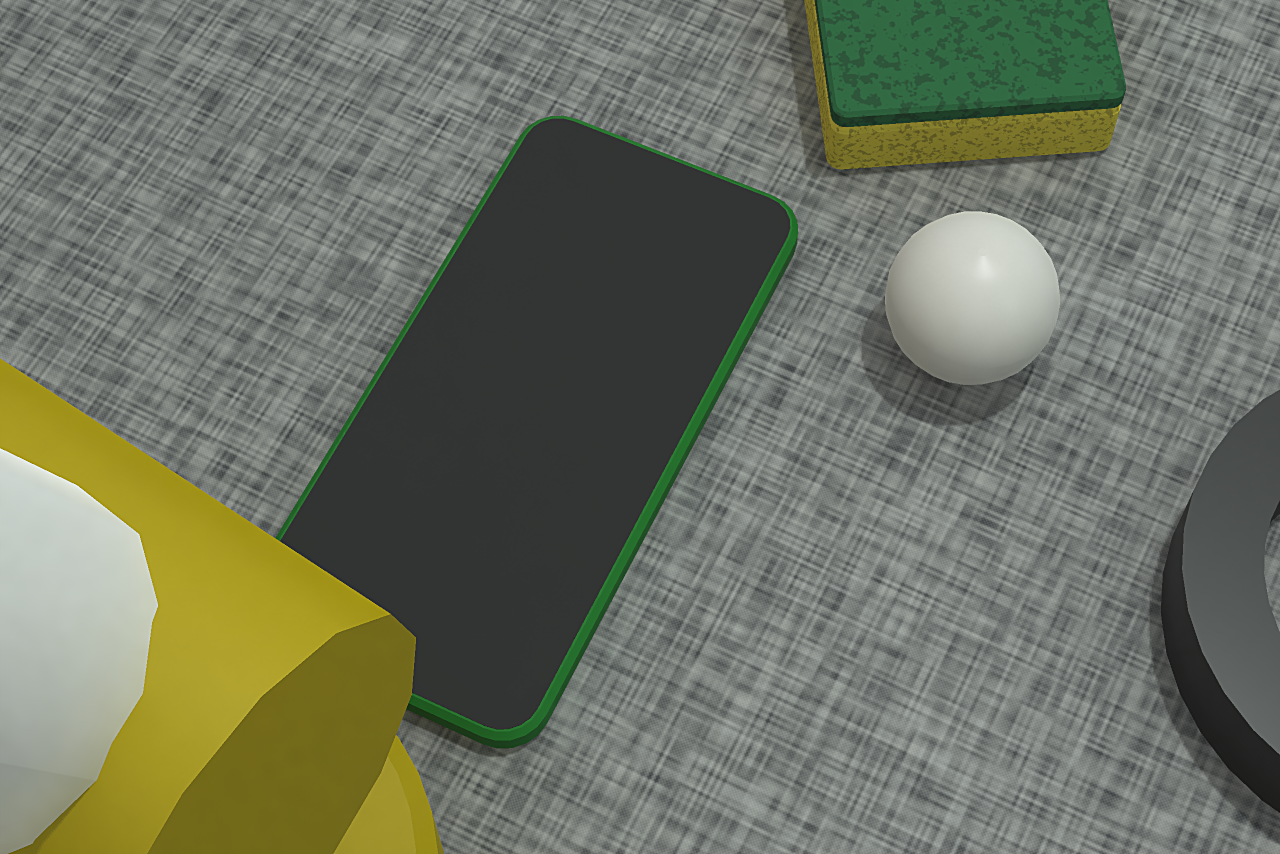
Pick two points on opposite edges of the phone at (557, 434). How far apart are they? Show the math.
Physical span ≈ 7.4 cm
Endpoints: (391, 347), (667, 493)
Apparent span = √((667 - 391)² + (493 - 347)²) = 312 px
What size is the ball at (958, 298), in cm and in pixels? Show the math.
Physical span ≈ 3.9 cm
Endpoints: (885, 298), (1059, 298)
Apparent span = 1059 - 885 = 174 px
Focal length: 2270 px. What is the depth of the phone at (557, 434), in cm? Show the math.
Distance = focal length × physical span / apparent span = 2270 × 7.4 / 312 = 53.8 cm
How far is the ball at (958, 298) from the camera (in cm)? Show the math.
Distance = focal length × physical span / apparent span = 2270 × 3.9 / 174 = 50.9 cm
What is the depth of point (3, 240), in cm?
55.7
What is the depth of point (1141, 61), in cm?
57.8
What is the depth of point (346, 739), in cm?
35.8
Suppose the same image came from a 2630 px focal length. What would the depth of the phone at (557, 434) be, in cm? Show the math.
Distance = focal length × physical span / apparent span = 2630 × 7.4 / 312 = 62.4 cm
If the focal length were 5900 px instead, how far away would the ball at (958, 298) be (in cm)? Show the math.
Distance = focal length × physical span / apparent span = 5900 × 3.9 / 174 = 132.2 cm
